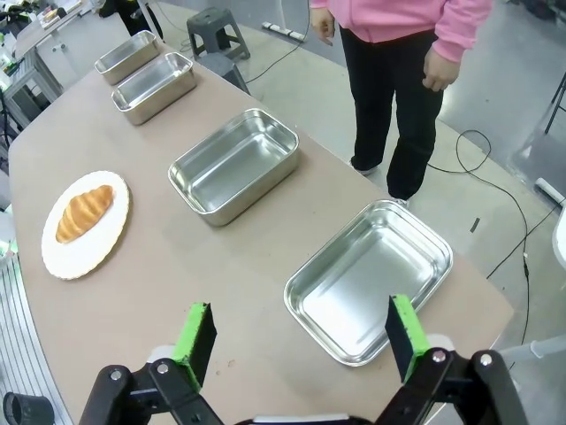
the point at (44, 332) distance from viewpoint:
43 cm
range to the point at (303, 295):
39 cm
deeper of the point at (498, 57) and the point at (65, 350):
The point at (498, 57)
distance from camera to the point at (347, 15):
68 cm
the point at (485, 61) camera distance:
188 cm
